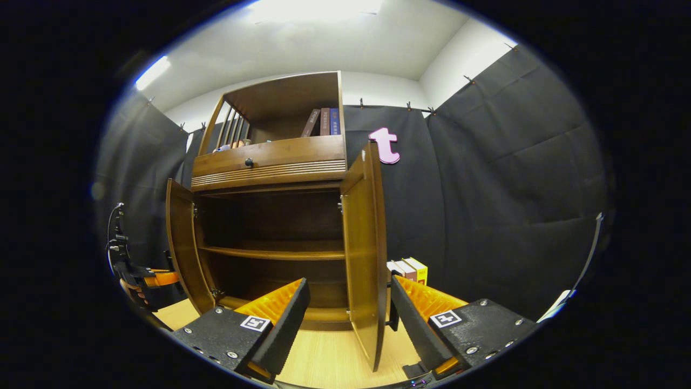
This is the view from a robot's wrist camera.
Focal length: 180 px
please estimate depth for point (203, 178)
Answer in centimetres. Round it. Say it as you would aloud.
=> Forty-six centimetres.
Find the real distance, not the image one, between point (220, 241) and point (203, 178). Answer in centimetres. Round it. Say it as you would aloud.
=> Thirty-four centimetres.
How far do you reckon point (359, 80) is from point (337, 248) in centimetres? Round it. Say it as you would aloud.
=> Two hundred thirty-seven centimetres.
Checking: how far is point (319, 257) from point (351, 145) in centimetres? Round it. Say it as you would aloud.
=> Eighty-seven centimetres.
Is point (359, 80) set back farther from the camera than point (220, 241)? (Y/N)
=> Y.
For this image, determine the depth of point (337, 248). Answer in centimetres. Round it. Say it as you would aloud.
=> Fifty-nine centimetres.
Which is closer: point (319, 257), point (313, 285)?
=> Point (319, 257).
